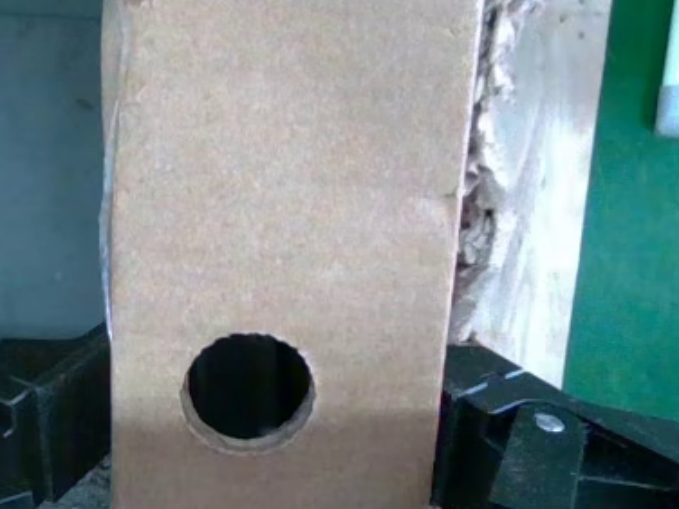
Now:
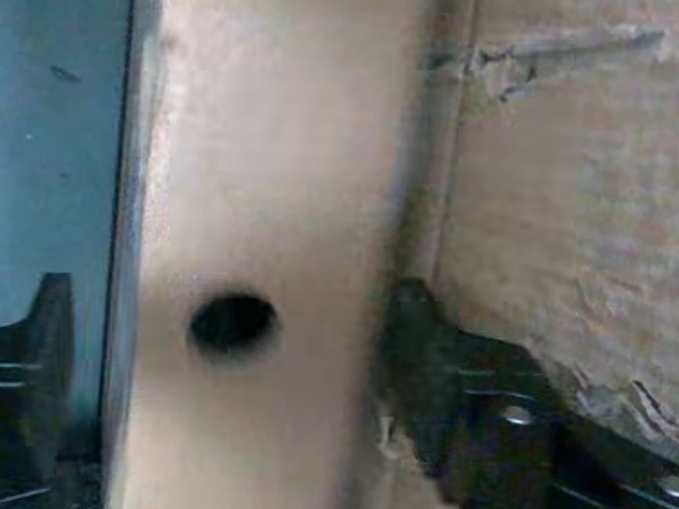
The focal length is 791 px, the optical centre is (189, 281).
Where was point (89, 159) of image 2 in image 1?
[103, 160]
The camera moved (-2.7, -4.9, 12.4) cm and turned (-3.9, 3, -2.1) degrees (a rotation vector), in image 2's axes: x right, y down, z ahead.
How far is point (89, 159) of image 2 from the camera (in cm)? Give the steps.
Match in image 1: (103, 160)
Lens distortion: small
With the camera's turn undone = (103, 160) rotated by (3.9, -3, 2.1) degrees = (65, 99)
Shift in y = 99 - 159 = -60 px
Pixels from centre = 99 - 281 = -182 px
Depth = (focal length * move down - pixels from centre * move ahead) / shift = (791 * (-4.9) - (-182) * 12.4) / (-60) = (-3875.9 - (-2256.8)) / (-60) = -1619.1 / (-60) = 27.0 cm
